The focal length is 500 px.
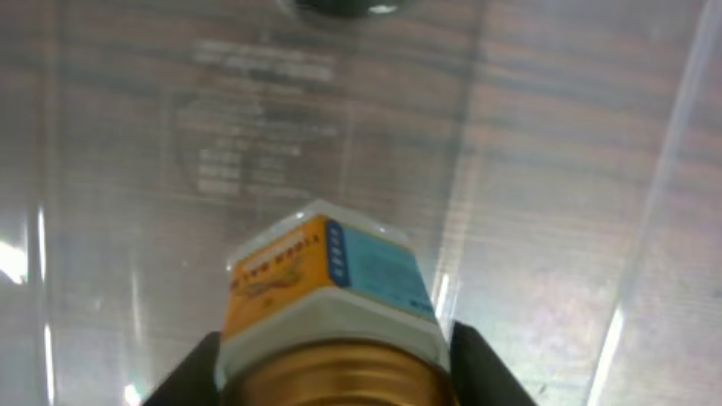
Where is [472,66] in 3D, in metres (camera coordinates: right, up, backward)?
(0.029, 0.036, -0.131)

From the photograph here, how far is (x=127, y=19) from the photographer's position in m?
0.118

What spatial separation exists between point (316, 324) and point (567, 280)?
9.9 centimetres

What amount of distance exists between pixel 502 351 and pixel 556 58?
0.286 ft

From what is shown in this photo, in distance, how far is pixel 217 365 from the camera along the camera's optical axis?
0.084 m

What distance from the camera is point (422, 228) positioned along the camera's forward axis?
0.470 ft

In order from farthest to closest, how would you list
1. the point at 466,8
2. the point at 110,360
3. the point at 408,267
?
the point at 110,360
the point at 466,8
the point at 408,267

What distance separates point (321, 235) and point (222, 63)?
2.22 inches

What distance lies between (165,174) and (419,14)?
0.261 ft

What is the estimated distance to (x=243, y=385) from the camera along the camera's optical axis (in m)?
0.076

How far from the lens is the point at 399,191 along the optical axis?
0.139 m

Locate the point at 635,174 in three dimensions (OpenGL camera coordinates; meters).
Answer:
(0.076, 0.008, -0.144)

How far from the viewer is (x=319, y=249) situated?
9.6 centimetres

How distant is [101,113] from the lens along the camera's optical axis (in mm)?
125

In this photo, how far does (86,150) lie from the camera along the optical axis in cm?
12.7

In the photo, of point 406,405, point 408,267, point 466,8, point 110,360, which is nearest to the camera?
point 406,405

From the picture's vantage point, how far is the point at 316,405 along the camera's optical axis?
0.229ft

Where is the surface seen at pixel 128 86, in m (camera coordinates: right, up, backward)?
(-0.061, 0.031, -0.123)

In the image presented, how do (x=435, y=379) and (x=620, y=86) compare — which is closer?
(x=435, y=379)

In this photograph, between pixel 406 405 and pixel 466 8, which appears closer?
pixel 406 405

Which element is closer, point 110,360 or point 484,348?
point 484,348

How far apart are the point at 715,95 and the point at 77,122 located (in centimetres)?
17.1

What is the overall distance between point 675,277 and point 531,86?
74 mm
